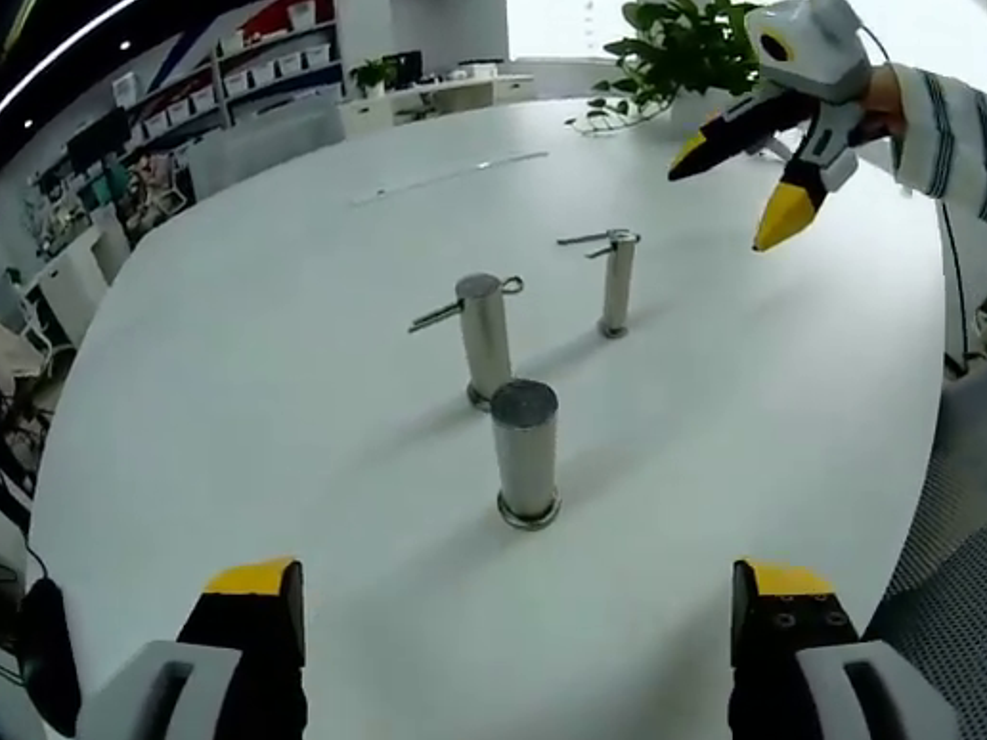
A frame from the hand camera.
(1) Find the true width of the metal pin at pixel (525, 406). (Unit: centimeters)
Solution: Something like 1.8 centimeters.
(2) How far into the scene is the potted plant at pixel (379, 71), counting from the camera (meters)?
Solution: Its depth is about 2.308 meters.
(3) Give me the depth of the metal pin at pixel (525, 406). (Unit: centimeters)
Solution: I'd estimate 11.5 centimeters.
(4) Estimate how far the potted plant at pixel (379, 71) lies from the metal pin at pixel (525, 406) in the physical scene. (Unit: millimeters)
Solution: Straight line: 3475 millimeters.
